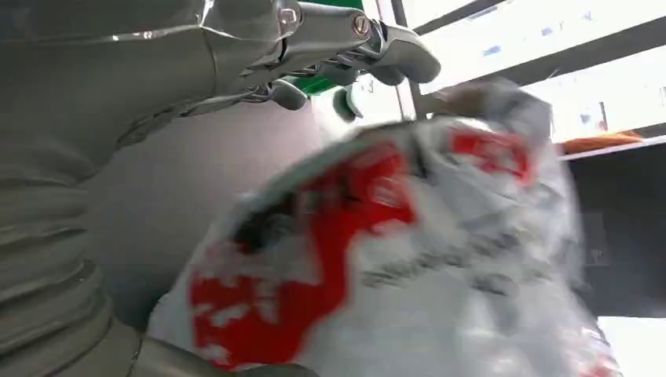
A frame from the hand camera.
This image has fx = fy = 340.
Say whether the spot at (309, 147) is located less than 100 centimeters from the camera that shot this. Yes.
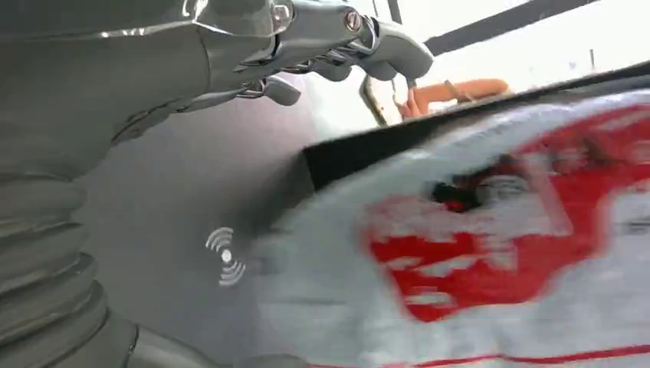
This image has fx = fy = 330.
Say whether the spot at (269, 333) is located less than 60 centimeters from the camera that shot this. Yes.
